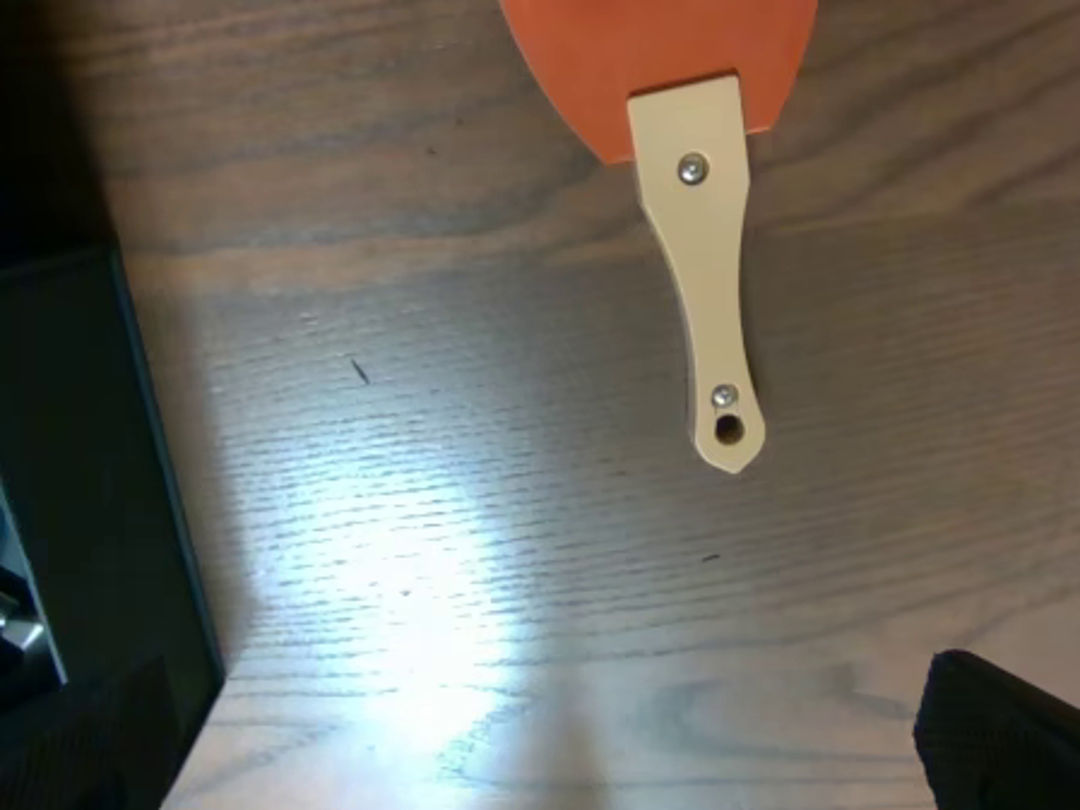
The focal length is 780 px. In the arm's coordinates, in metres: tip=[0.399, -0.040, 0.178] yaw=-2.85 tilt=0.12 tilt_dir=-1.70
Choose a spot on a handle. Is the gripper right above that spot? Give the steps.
Handle: pixel (684, 118)
Spot straight below the gripper: (519, 357)
Offset right in the picture: about 0.050 m
Offset up in the picture: about 0.078 m
Picture right, in the arm's axes = (cos(yaw), sin(yaw)) = (cos(-2.85), sin(-2.85)) = (-0.958, -0.287)
Picture up, in the arm's axes = (-sin(yaw), cos(yaw)) = (0.287, -0.958)
Move = offset right * picture right + offset up * picture up = 0.050 * (-0.958, -0.287) + 0.078 * (0.287, -0.958) = (-0.026, -0.089) m
Goal = tip + move = (0.399, -0.040) + (-0.026, -0.089) = (0.373, -0.129) m
Length of the move = sqrt((-0.026)^2 + (-0.089)^2) = 0.093 m
Lined up (within 0.02 m)? 0.093 >= 0.02, so no
